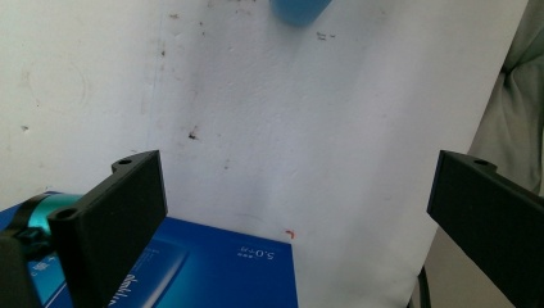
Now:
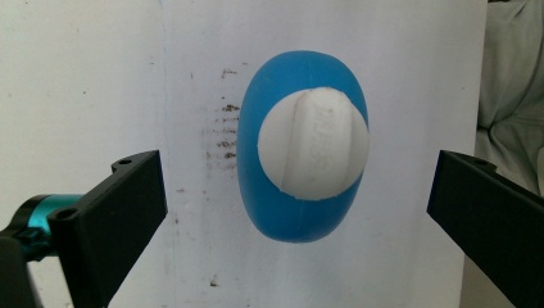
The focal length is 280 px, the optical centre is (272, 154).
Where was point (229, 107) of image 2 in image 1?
out of view
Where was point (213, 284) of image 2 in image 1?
[192, 136]
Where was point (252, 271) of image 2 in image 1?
[237, 129]
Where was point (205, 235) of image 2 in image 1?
[193, 77]
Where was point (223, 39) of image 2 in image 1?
out of view
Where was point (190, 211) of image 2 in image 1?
[181, 43]
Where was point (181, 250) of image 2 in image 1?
[163, 90]
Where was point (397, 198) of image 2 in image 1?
[413, 78]
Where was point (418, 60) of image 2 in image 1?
out of view
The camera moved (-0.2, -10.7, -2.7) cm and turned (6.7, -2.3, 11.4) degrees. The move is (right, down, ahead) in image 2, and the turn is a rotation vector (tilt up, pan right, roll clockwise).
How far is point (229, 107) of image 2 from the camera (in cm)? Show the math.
Match in image 1: out of view, so can't triangulate
Depth ≈ 26.7 cm
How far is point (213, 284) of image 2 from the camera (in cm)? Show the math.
Match in image 1: (192, 136)
Lens distortion: small
Without the rotation = (192, 136) rotated by (-6.7, 2.3, -11.4) degrees = (205, 184)
Shift in y = 184 - 284 = -100 px
Pixels from centre = 184 - 154 = 30 px
Depth = (focal length * move down - pixels from centre * move ahead) / shift = (280 * (-10.7) - 30 * (-2.7)) / (-100) = (-2996 - (-81)) / (-100) = -2915 / (-100) = 29.1 cm
